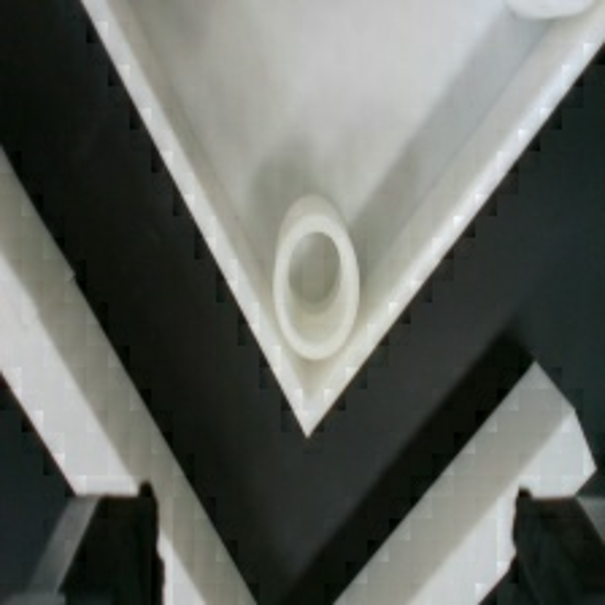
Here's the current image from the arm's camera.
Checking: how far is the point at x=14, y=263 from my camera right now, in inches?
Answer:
Around 6.5 inches.
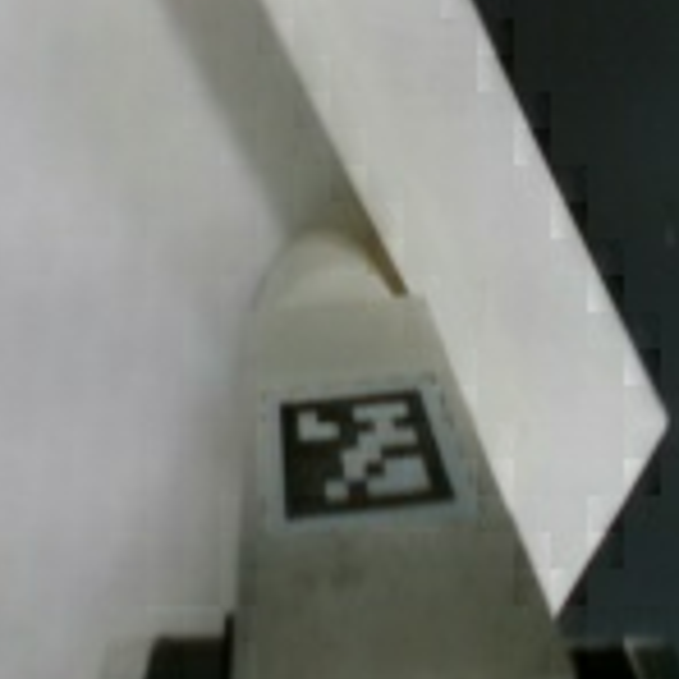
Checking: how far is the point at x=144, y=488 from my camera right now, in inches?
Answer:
Around 6.1 inches.
